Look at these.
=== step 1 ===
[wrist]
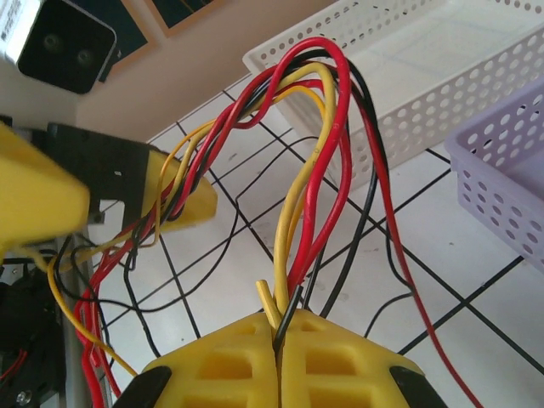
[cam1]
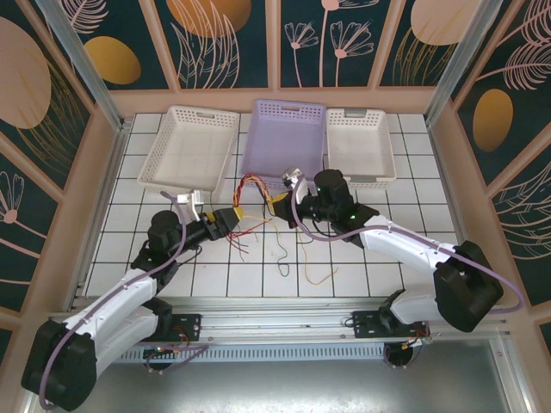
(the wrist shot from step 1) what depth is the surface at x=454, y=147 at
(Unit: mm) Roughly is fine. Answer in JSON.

{"estimate_mm": 241}

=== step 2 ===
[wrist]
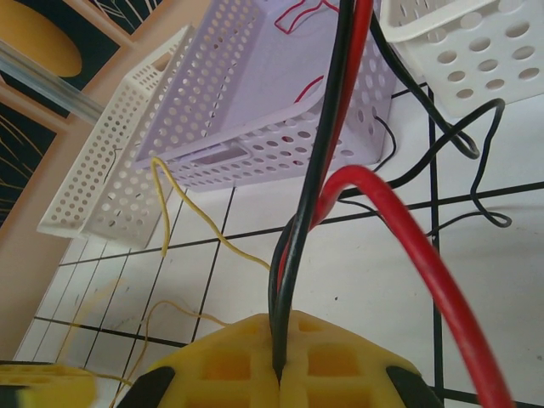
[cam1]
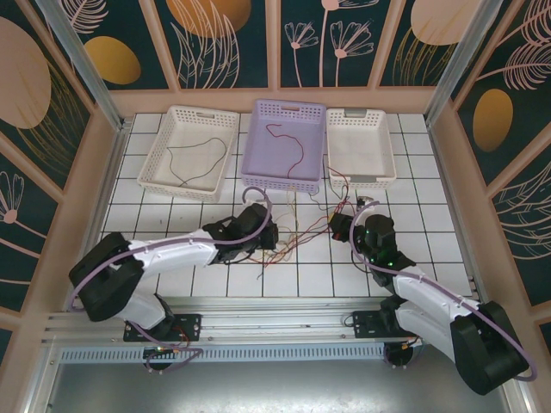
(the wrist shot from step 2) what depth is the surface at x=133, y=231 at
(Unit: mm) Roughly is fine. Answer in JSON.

{"estimate_mm": 416}

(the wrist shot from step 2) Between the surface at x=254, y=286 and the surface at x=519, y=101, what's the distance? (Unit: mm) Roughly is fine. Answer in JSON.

{"estimate_mm": 213}

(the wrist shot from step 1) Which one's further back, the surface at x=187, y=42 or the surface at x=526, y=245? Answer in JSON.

{"estimate": "surface at x=187, y=42"}

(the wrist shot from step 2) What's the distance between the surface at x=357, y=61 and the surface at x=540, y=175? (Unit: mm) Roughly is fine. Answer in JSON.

{"estimate_mm": 157}

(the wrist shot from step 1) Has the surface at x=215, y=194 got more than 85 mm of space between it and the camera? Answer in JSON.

{"estimate": true}

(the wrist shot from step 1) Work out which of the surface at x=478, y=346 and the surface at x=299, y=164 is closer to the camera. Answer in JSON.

{"estimate": "surface at x=478, y=346"}

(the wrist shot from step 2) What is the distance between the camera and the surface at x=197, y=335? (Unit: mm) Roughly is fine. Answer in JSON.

{"estimate_mm": 286}

